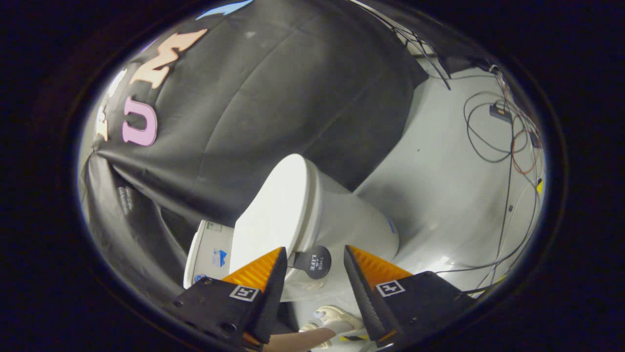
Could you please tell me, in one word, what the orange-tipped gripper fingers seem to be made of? Plastic
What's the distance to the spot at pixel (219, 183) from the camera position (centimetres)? Close to 55.8 cm.
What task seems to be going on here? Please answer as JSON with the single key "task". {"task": "using a gripper to handle a small dark round-ended object near a white toilet"}
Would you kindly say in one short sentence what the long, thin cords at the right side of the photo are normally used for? They are normally used to carry electrical power or signals.
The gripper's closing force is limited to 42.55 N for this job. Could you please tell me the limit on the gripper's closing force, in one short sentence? The gripper's closing force is limited to 42.55 N.
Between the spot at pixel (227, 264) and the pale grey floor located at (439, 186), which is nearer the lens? The closer one is the pale grey floor located at (439, 186).
